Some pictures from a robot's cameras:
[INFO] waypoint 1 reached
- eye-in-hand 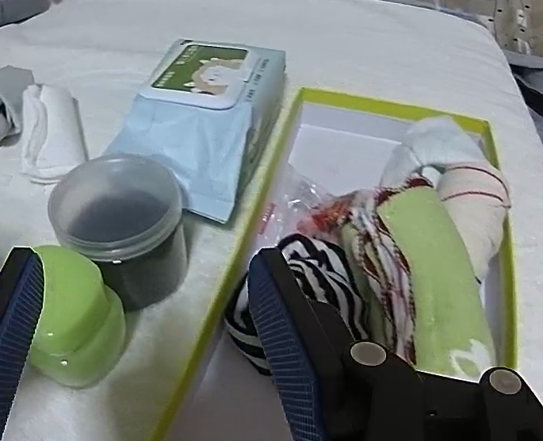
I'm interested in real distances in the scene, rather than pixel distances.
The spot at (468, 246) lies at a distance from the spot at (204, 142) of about 16.0 cm.
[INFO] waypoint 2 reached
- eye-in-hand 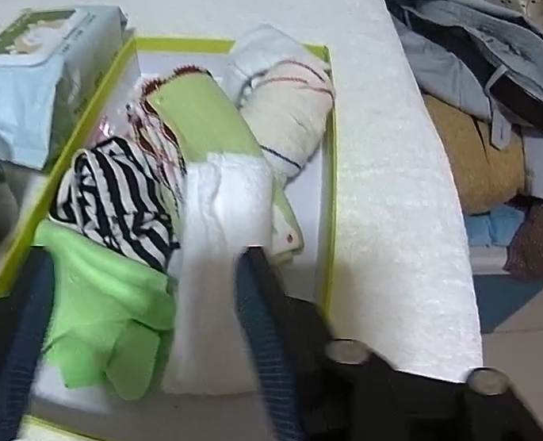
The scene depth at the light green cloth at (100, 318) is 20.7 cm.
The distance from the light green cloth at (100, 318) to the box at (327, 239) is 11.6 cm.
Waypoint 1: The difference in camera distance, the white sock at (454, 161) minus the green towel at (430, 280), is 6.9 cm.
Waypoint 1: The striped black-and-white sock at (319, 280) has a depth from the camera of 23.7 cm.
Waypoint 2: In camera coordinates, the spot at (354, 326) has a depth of 24.2 cm.
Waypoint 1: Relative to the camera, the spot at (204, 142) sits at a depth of 28.0 cm.
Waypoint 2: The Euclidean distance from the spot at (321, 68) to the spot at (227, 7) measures 20.8 cm.
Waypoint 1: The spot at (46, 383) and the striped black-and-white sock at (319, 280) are 14.7 cm apart.
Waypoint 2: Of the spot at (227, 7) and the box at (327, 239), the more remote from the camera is the spot at (227, 7).
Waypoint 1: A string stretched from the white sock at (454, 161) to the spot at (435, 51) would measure 25.3 cm.
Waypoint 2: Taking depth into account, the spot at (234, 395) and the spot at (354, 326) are 6.9 cm apart.
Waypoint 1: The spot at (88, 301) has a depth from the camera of 19.8 cm.
